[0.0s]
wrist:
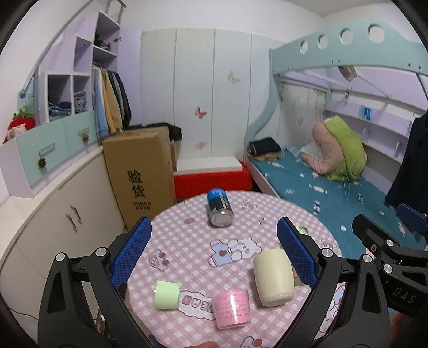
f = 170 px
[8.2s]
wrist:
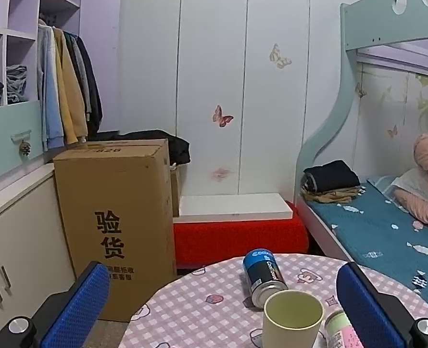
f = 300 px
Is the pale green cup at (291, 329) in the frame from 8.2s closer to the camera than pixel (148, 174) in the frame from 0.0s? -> Yes.
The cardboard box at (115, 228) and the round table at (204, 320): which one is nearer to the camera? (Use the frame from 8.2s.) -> The round table.
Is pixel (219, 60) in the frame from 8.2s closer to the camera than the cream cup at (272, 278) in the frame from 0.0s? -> No.
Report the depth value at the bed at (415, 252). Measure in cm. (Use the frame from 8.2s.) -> 106.0 centimeters.
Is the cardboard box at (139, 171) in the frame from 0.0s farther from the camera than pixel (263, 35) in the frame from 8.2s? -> No.
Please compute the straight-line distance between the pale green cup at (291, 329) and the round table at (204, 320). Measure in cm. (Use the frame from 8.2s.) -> 19.5 centimeters.
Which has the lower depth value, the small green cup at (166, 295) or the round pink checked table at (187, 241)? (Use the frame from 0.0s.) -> The small green cup.
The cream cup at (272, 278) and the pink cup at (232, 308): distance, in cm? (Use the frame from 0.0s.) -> 8.9 centimeters.
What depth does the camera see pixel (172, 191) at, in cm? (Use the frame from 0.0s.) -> 127.1 centimeters.
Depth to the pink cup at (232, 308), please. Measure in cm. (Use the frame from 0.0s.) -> 19.8 centimeters.
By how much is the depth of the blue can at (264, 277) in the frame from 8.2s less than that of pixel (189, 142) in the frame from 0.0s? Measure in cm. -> 125.7 centimeters.
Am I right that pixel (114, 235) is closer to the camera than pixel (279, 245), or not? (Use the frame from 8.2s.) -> Yes.
